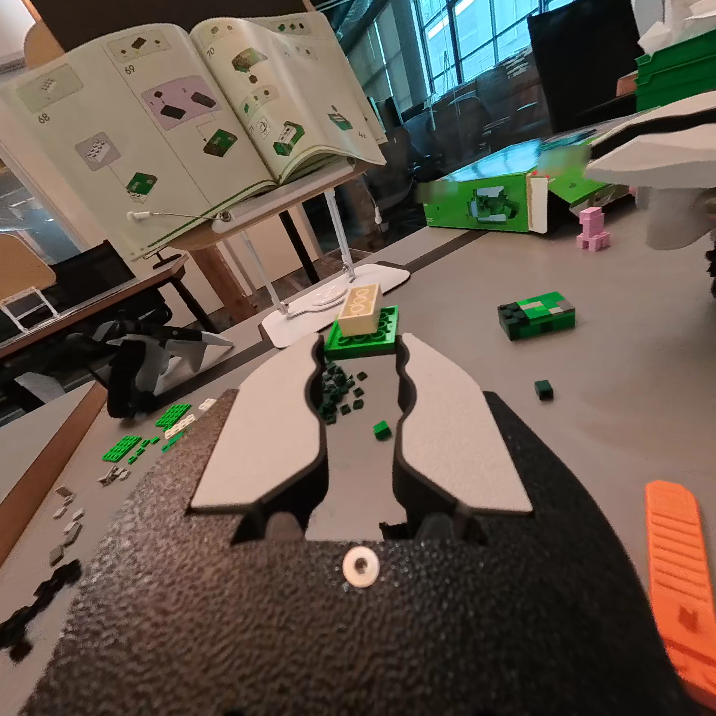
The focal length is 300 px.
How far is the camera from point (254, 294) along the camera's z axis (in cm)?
360.2

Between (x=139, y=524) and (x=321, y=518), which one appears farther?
(x=321, y=518)

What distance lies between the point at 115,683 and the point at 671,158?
0.798ft

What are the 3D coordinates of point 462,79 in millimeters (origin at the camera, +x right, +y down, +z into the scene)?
(1605, -4262, 4592)

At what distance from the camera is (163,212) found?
322 mm

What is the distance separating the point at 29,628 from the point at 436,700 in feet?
0.999

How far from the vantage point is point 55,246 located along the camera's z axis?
117.11 inches

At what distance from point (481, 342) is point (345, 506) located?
17.6cm

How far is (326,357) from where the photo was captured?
132 millimetres

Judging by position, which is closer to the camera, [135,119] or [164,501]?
[164,501]

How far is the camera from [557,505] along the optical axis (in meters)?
0.063

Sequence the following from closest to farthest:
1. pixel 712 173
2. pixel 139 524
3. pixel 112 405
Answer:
pixel 139 524, pixel 712 173, pixel 112 405

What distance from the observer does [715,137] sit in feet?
0.439

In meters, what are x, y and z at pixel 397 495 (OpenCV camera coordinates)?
(0.010, 0.035, 0.077)

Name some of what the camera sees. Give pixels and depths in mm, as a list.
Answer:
- orange brick separator (674, 573): 109 mm
- cream brick (360, 314): 132 mm
- bright green plate (362, 338): 134 mm
- open instruction booklet (174, 116): 312 mm
- green box (484, 205): 456 mm

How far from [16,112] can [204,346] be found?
28.4 cm

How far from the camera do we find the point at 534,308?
0.248 meters

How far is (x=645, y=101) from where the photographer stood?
1.645ft
